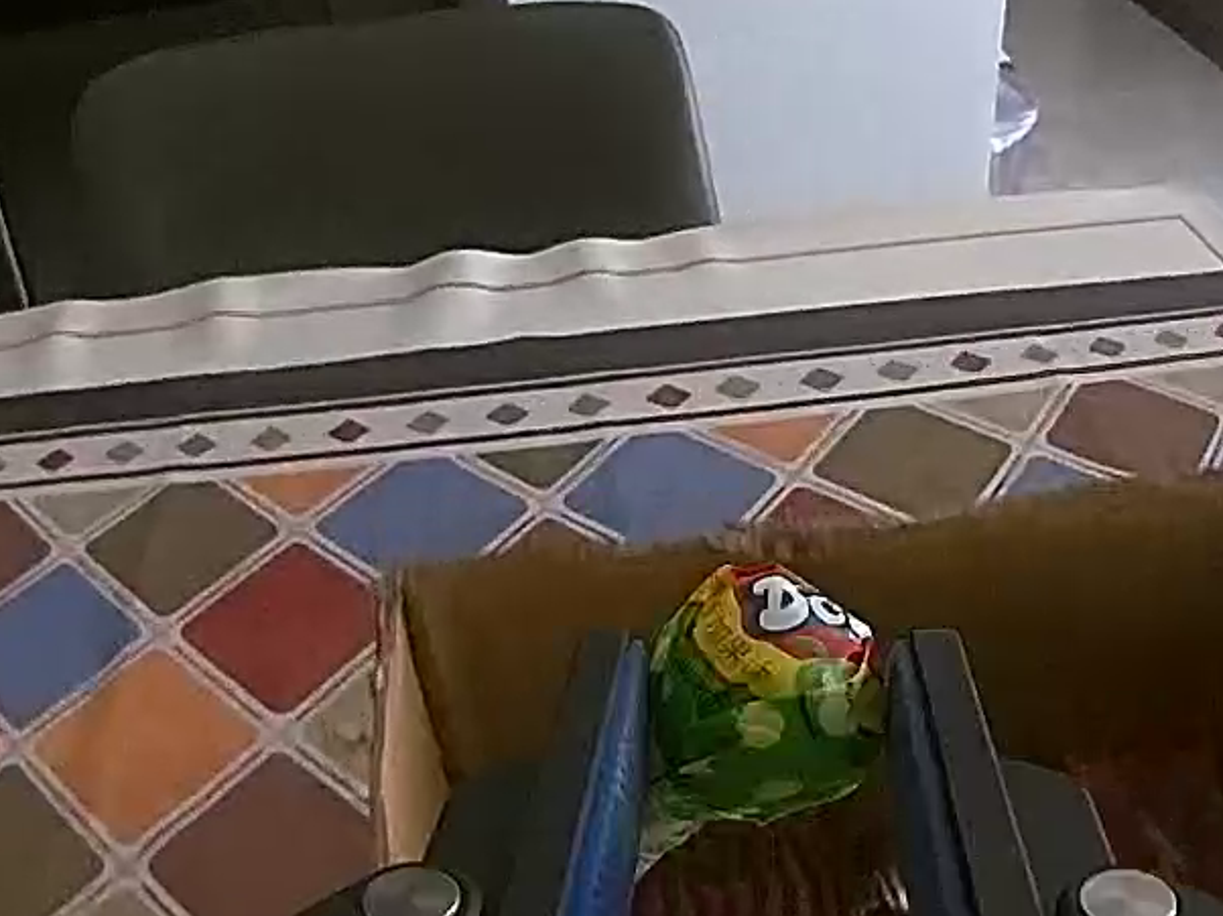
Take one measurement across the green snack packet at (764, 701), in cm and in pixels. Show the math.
Real size ≈ 2.6 cm
Opposite edges: (762, 824), (768, 566)
Size in the image = √((768 - 762)² + (824 - 566)²) = 258 px
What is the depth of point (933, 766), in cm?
10.1
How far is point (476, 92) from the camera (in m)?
0.68
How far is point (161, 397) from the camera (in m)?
0.56
